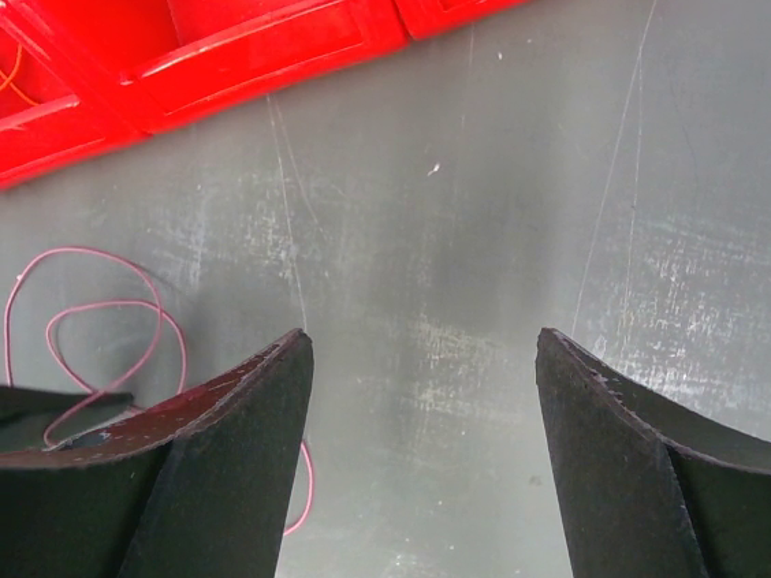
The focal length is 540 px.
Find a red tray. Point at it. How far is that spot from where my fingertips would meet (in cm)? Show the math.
Where the fingertips would meet: pixel (423, 342), depth ≈ 14.9 cm
Red tray: pixel (181, 26), depth ≈ 24.8 cm
Forward = object depth - fingertip depth = 24.8 - 14.9 = 9.9 cm
Right of the fingertips ≈ -11.6 cm
Down from the fingertips ≈ -13.4 cm
Distance = √(forward² + right² + down²) = √(9.9² + (-11.6)² + (-13.4)²) = 20.3 cm
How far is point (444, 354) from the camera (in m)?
0.248
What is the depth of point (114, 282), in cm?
27.8
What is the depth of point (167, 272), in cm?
27.1
